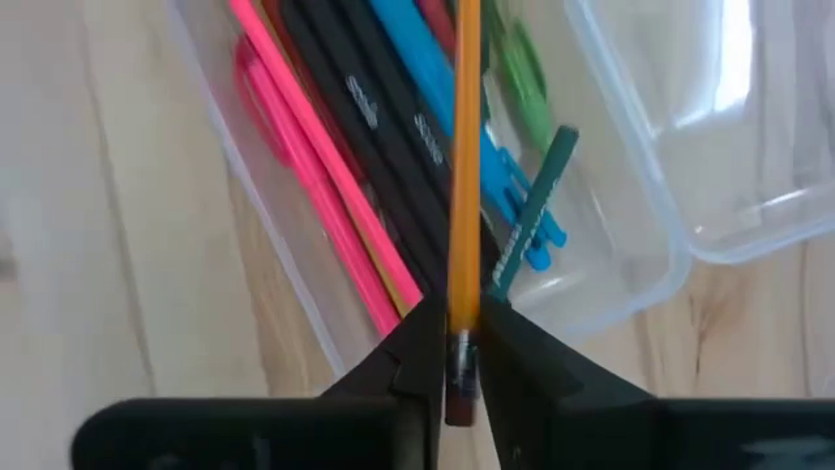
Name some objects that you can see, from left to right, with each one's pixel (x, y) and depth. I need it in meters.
- pink pen: [286, 133]; 0.159 m
- pink pen: [307, 118]; 0.155 m
- red pen: [318, 103]; 0.156 m
- black pen: [337, 42]; 0.151 m
- black pen: [355, 120]; 0.155 m
- blue pen: [501, 178]; 0.159 m
- green pen: [518, 62]; 0.168 m
- green pen: [559, 153]; 0.155 m
- clear plastic container: [624, 255]; 0.179 m
- clear plastic container: [728, 105]; 0.180 m

